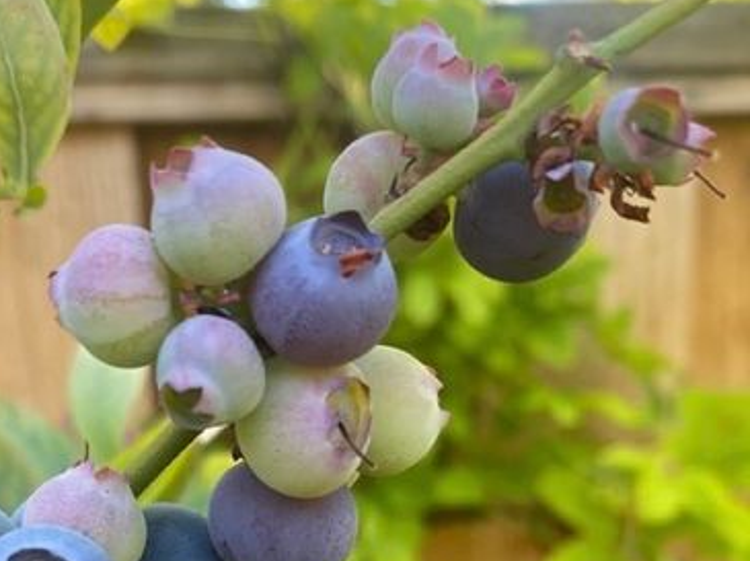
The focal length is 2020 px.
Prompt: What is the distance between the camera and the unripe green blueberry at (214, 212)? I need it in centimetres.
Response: The depth is 15.8 cm.

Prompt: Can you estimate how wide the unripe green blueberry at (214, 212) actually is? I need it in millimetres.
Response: roughly 11 mm

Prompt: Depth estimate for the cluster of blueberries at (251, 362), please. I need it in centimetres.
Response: Approximately 15.8 cm.

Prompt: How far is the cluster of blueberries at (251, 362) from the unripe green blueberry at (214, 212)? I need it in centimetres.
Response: Just about 1.2 cm.

